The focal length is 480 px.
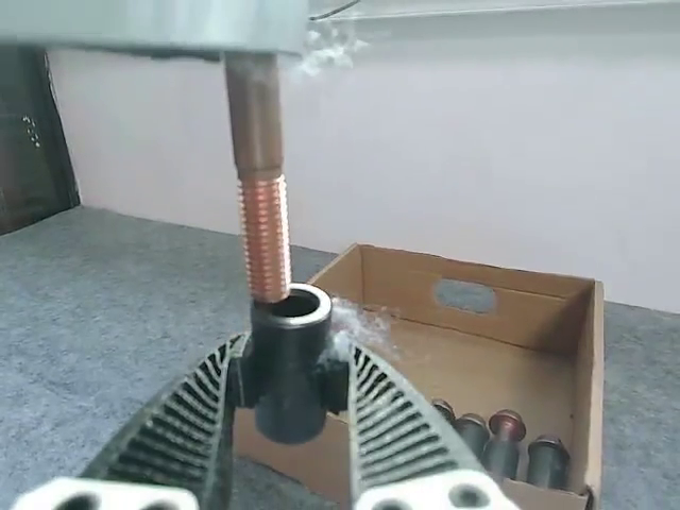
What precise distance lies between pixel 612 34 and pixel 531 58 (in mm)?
58

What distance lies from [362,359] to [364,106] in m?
0.41

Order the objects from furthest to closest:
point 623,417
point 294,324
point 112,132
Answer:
point 112,132
point 623,417
point 294,324

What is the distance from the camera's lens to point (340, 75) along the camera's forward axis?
485 millimetres

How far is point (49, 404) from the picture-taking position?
343 millimetres

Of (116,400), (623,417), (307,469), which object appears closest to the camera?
(307,469)

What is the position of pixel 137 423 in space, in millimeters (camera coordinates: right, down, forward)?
(-36, 32, 89)

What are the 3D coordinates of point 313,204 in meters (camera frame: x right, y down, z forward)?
(-0.022, -0.052, 0.558)

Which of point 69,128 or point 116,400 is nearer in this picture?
point 116,400

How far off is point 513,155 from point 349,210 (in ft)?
0.60

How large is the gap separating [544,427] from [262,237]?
270 mm

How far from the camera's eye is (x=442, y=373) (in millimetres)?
353

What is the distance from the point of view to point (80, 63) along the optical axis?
67.2 centimetres

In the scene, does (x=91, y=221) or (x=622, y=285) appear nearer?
(x=622, y=285)

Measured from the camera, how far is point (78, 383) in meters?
0.36

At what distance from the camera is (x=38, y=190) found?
2.395ft

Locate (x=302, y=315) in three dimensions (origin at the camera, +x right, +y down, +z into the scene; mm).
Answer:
(-8, 17, 121)

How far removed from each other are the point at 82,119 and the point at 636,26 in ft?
2.28

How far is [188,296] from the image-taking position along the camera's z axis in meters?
0.48

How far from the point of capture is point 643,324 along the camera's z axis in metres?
0.40

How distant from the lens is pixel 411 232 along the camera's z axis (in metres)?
0.51

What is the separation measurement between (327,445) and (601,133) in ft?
1.07

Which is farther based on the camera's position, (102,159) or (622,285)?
(102,159)
